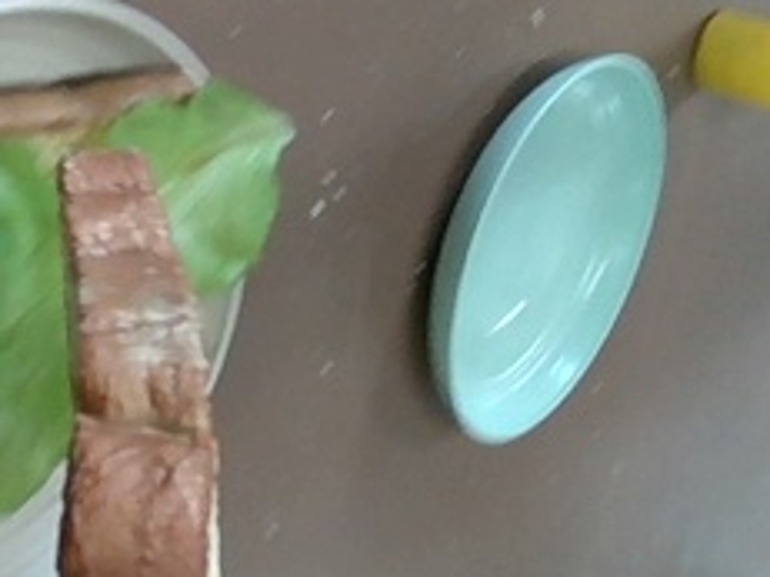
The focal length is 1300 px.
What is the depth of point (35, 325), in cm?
34.1
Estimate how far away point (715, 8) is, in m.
0.755
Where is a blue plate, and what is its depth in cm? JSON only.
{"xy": [558, 205], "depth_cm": 66.5}
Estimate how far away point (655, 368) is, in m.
0.897
